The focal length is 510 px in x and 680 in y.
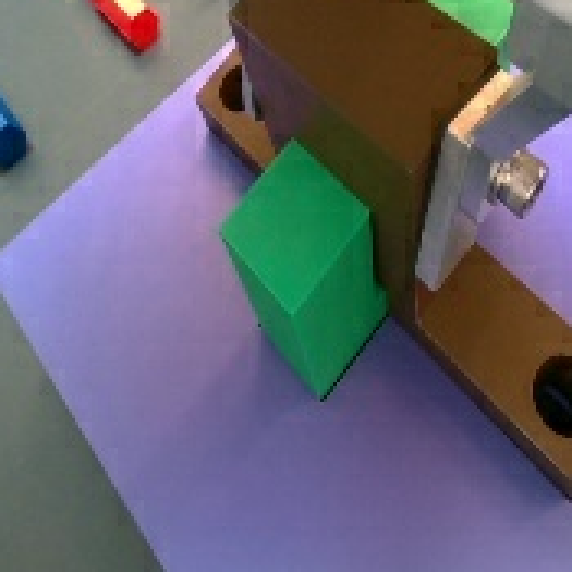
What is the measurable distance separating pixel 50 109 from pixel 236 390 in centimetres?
22.6

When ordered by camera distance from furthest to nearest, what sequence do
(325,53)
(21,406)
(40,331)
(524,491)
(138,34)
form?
(138,34), (21,406), (40,331), (524,491), (325,53)

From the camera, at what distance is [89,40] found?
34.9 cm

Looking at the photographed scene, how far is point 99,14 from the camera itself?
1.178 feet

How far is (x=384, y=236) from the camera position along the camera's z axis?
0.463ft

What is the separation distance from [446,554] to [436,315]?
0.06 m

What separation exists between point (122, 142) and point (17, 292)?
0.07 meters

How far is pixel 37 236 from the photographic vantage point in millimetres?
217

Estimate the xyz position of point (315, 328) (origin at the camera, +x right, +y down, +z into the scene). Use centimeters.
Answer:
(0.8, 0.9, 14.5)

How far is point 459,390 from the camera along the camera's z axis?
0.17 meters

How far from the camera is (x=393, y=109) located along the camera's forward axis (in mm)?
118

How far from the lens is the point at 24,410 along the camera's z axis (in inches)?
9.81

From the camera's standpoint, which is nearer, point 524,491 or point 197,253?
point 524,491

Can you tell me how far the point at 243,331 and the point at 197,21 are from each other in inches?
8.58

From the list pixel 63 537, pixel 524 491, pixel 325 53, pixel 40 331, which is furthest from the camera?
pixel 63 537

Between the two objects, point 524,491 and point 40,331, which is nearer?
point 524,491

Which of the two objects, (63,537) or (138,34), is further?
(138,34)

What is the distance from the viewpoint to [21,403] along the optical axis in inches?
9.87

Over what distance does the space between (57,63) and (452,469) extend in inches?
12.38

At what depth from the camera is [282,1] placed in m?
0.14

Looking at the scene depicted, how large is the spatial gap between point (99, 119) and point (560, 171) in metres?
0.26

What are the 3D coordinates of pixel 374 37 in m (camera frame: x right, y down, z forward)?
(0.022, -0.047, 0.126)

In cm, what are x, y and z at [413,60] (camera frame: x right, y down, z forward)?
(3.1, -4.1, 12.2)
